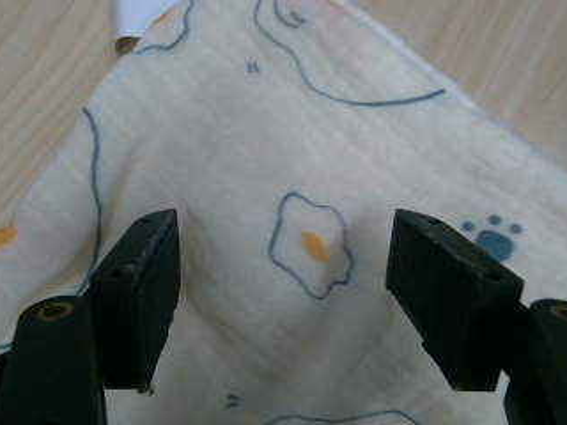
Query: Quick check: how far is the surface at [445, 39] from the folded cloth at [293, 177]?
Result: Somewhere around 8.0 centimetres.
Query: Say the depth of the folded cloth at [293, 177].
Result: 11.8 centimetres, roughly.
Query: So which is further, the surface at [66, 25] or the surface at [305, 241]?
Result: The farther one is the surface at [66, 25].
